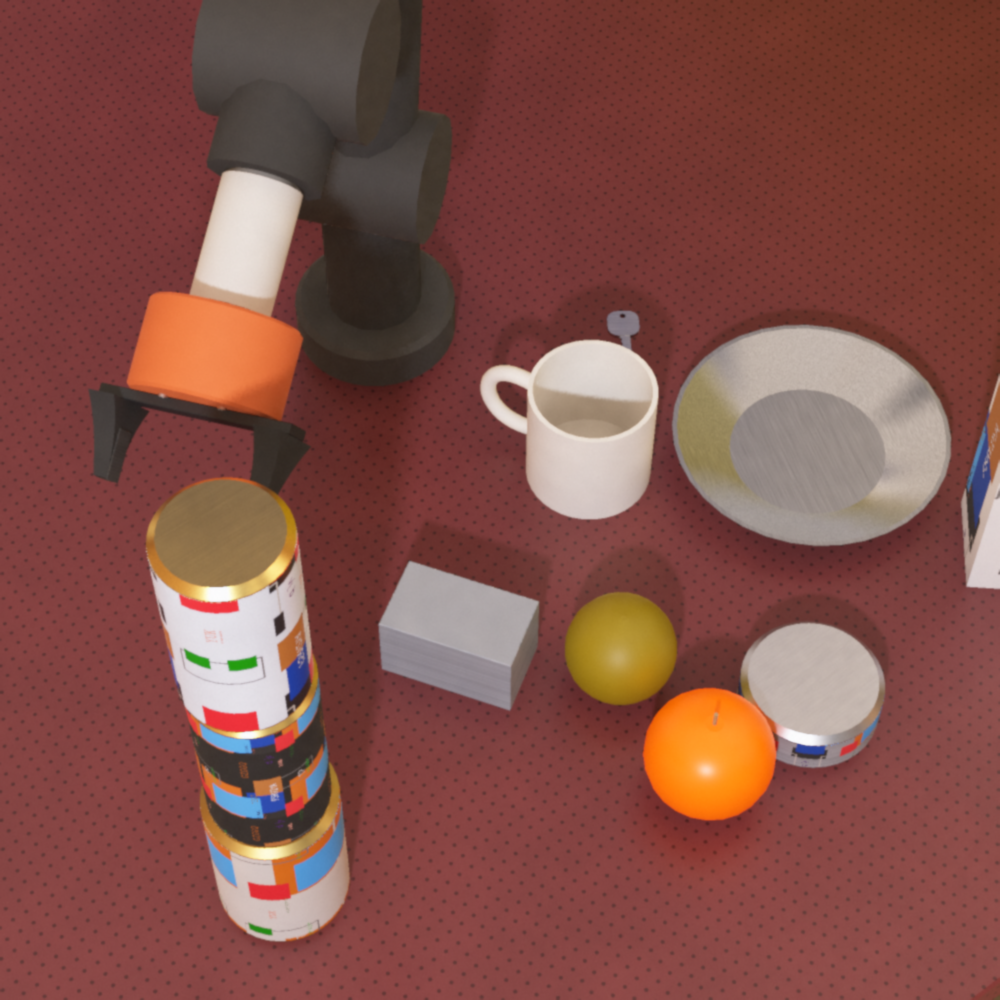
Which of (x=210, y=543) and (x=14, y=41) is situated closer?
(x=210, y=543)

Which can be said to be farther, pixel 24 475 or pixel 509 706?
pixel 24 475

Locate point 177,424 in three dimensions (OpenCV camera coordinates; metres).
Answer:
(-0.212, -0.050, 1.441)

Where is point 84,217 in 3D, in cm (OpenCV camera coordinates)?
(-29.3, -19.9, 154.8)

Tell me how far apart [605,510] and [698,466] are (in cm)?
6.6

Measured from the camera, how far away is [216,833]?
45.18 inches

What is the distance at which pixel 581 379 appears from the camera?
4.612 ft

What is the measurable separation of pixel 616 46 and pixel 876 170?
0.733 feet

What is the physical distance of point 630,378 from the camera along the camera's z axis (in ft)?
4.559

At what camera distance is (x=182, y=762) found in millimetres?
1294

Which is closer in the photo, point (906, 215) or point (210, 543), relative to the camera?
point (210, 543)

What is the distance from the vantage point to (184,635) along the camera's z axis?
38.41 inches

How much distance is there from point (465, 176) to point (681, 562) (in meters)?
0.361

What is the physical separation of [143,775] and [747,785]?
13.90 inches

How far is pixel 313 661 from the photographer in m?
1.067

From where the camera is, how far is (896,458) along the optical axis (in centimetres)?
141.8

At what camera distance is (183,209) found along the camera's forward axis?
1553 mm
